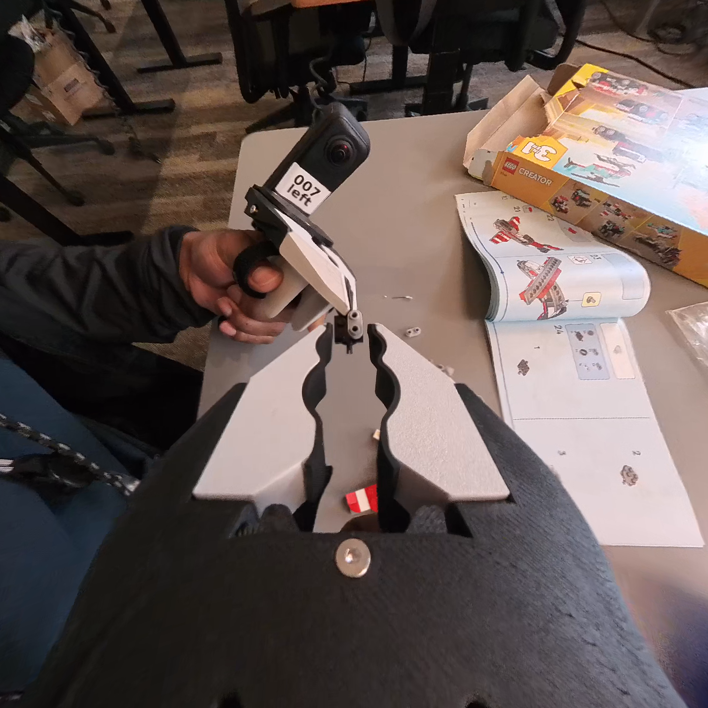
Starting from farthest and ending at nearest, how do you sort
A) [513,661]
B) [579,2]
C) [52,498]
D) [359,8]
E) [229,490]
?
[579,2], [359,8], [52,498], [229,490], [513,661]

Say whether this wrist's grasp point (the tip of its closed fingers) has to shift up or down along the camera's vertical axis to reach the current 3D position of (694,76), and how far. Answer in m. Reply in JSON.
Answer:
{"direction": "up", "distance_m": 1.447}

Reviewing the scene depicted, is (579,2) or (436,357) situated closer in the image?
(436,357)

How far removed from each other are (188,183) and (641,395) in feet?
6.37

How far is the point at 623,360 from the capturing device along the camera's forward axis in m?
0.28

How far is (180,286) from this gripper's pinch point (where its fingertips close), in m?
0.19

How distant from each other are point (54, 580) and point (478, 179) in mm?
527

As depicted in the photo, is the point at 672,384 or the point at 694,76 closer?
the point at 672,384

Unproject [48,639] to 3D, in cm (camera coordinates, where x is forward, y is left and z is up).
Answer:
(16.9, 17.3, -16.2)

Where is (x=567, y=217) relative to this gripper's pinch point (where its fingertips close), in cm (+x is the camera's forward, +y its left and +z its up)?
(18.3, -24.3, 14.0)

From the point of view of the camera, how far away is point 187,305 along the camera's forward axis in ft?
0.90

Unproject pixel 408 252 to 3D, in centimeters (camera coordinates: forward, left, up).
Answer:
(34.3, -6.3, 11.7)

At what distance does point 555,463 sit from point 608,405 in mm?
73

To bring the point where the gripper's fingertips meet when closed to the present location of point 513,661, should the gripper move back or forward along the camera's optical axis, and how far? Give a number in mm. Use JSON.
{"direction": "back", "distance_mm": 112}

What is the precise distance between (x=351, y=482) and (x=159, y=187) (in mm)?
1923

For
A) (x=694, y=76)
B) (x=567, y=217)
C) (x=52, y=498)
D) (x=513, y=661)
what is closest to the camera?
(x=513, y=661)

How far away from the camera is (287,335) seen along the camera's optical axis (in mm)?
315

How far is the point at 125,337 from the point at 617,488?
0.46 metres

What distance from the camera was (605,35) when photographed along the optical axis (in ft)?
5.74

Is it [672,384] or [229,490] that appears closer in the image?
[229,490]

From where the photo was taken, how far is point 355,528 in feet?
0.80

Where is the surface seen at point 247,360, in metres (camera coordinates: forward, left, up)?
(0.307, 0.110, -0.007)

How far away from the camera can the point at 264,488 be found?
0.06 m

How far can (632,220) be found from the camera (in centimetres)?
29.7

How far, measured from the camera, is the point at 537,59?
0.98 metres

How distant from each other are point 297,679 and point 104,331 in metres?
0.34

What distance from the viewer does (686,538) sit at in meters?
0.22
